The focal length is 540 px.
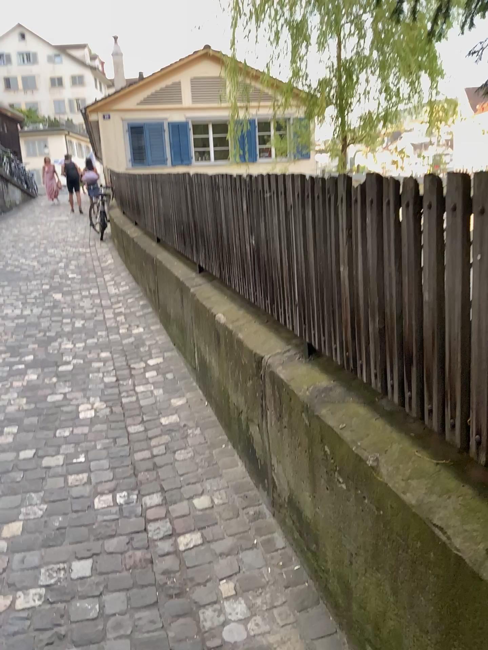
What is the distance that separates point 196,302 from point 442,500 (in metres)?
2.31

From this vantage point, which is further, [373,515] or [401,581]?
[373,515]

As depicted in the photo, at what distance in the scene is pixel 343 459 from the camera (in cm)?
151

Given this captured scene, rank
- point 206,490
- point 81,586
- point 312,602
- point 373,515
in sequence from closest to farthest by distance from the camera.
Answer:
1. point 373,515
2. point 312,602
3. point 81,586
4. point 206,490

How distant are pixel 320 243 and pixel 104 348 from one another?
300 cm

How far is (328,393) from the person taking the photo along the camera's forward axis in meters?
1.72

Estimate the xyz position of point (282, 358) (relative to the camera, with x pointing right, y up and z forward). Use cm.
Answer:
(14, -13, 206)

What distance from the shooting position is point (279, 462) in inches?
82.4

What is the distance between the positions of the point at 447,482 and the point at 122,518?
1545 mm

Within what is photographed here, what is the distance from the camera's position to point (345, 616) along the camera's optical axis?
163 centimetres

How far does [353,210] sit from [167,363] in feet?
8.85

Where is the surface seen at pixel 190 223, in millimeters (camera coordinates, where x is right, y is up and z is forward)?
(-355, 652, 3547)

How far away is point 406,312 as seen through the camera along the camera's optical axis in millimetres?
1299

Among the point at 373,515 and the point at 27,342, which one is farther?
the point at 27,342

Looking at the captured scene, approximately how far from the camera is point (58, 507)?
7.79 ft

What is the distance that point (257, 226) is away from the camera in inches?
90.3

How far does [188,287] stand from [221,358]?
95cm

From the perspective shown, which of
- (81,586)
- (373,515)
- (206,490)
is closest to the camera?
(373,515)

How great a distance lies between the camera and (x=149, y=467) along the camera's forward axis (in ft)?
8.80

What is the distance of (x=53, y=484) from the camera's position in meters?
2.53

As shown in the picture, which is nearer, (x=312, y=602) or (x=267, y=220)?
(x=312, y=602)

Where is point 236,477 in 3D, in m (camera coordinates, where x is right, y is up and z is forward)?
(-0.04, -0.72, 2.54)

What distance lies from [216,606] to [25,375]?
8.32 ft
